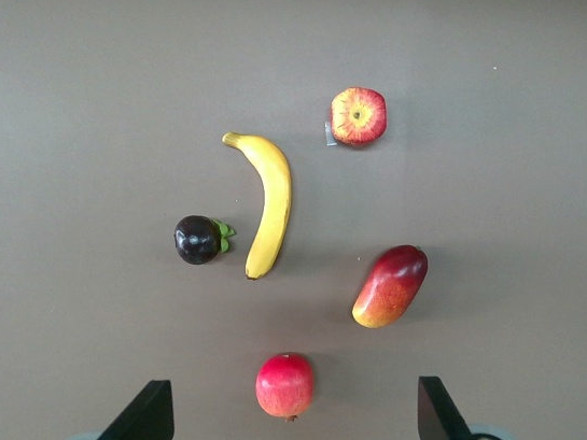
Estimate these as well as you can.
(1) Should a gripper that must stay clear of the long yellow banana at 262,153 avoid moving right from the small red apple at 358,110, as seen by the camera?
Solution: no
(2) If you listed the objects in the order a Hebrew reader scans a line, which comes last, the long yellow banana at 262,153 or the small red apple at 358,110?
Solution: the long yellow banana
